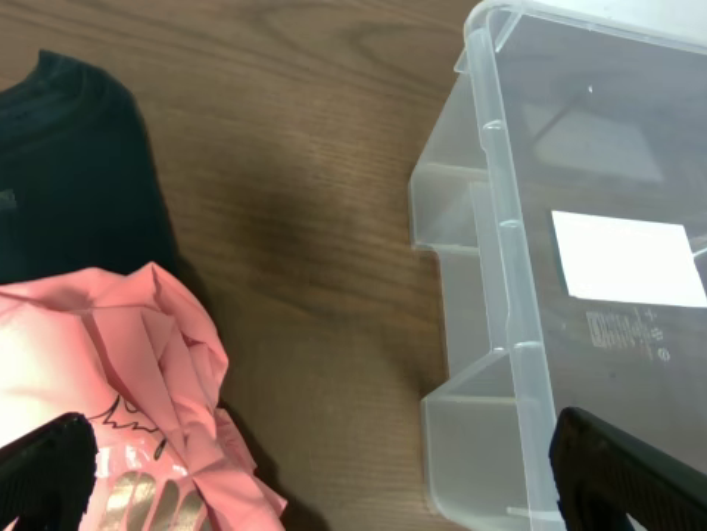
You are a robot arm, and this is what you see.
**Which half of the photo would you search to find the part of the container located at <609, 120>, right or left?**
right

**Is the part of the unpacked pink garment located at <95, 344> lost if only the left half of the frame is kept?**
no

